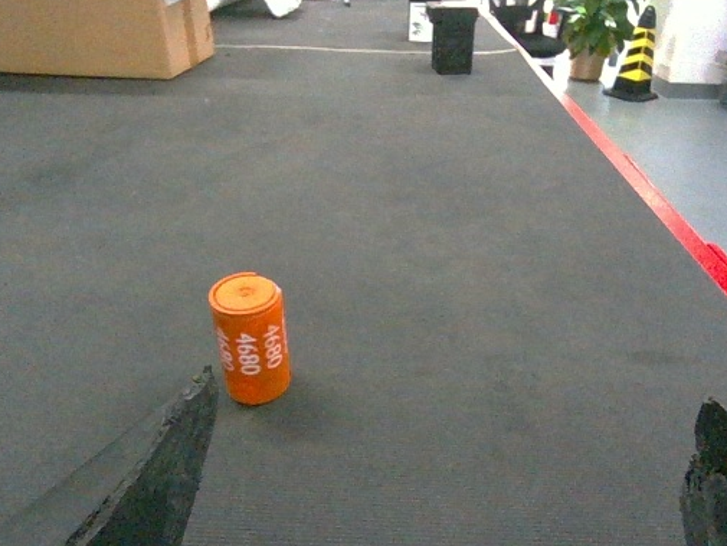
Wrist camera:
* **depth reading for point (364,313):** 0.491 meters.
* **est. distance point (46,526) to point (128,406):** 0.358 meters.
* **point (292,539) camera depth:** 0.318 meters.
